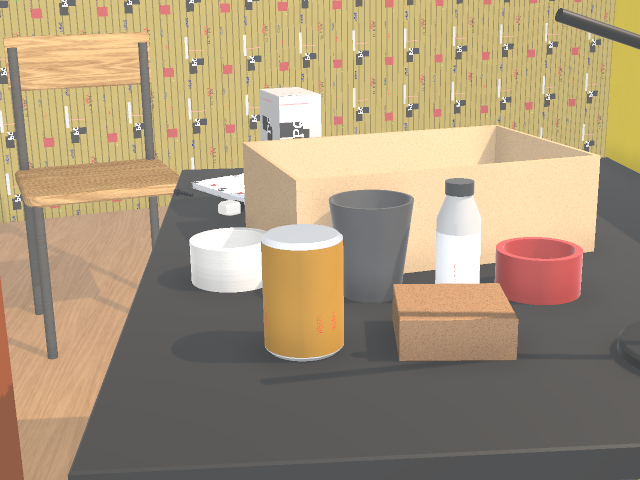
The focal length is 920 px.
(1) Estimate the real-world distance between the bottle at (458, 235) and the box at (454, 322). (Unit: m) Answer in a sentence.
Solution: That's roughly 0.15 meters.
(2) For this image, determine the depth of the bottle at (458, 235). (Unit: m) Tell me briefly.
Solution: Maybe 0.94 meters.
(3) Work out how far the point at (530, 297) is from the point at (137, 93). (Unit: m) Tell me briefly.
Solution: Roughly 3.36 meters in a straight line.
(4) dist the point at (160, 65) to the point at (451, 155)? (Unit: m) Answer in a sentence.
Solution: It comes to 2.96 meters.
(5) Please report the distance between the lens and the point at (238, 143). (Unit: m) Tell me briefly.
Solution: Roughly 4.31 meters.
(6) From the camera, how far is the box at (454, 322)? (Unit: m) Tell me briefly.
Solution: Roughly 0.81 meters from the viewpoint.
